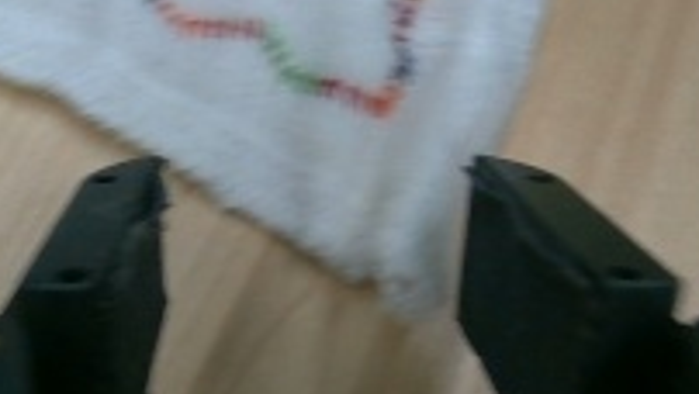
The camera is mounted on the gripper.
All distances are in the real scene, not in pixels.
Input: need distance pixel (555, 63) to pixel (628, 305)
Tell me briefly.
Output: About 8.2 cm apart.
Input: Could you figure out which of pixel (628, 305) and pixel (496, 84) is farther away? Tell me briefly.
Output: Pixel (496, 84) is the farther one.
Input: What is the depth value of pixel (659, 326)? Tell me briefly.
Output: 7.7 cm from the camera.
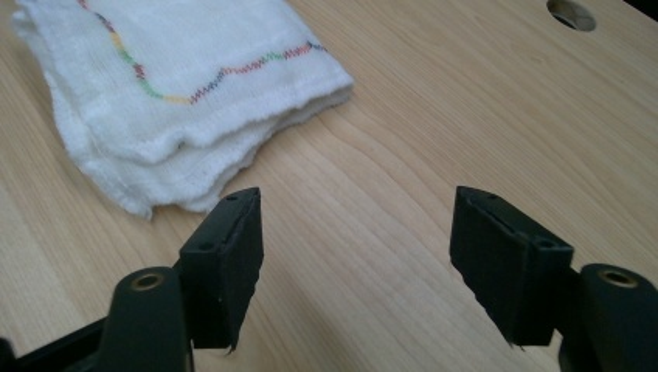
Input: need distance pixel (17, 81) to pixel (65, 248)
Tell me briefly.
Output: About 10.4 cm apart.
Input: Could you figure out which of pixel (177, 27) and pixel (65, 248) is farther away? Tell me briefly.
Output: Pixel (177, 27) is the farther one.
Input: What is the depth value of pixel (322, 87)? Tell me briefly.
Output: 18.6 cm from the camera.
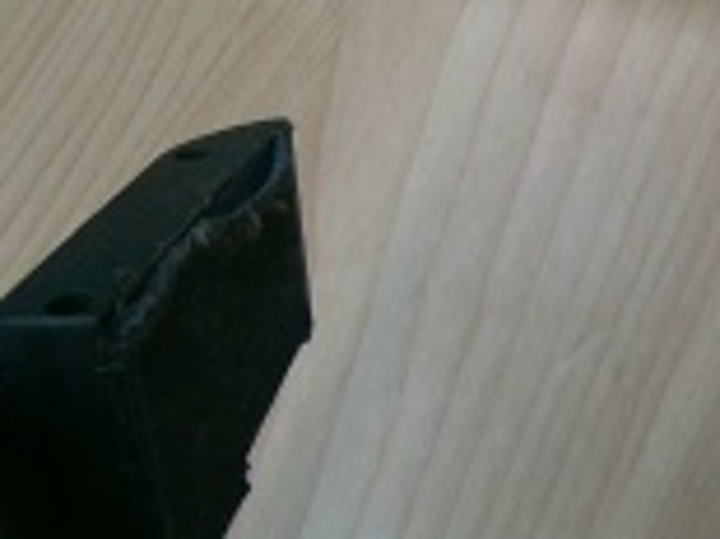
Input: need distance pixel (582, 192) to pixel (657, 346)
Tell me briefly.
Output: About 2.9 cm apart.
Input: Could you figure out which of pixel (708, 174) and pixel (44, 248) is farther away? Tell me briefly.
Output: Pixel (44, 248) is the farther one.
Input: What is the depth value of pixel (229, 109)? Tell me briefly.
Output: 20.0 cm from the camera.
